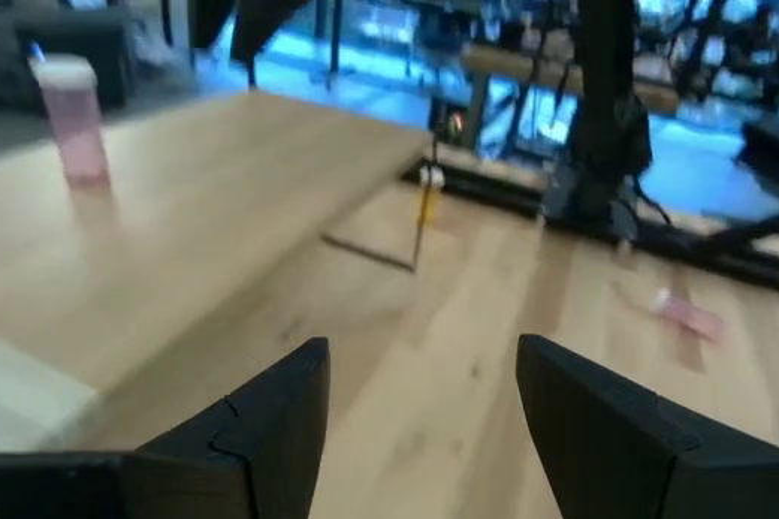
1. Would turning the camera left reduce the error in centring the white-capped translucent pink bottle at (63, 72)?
yes
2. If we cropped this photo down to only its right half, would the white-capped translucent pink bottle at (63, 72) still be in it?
no
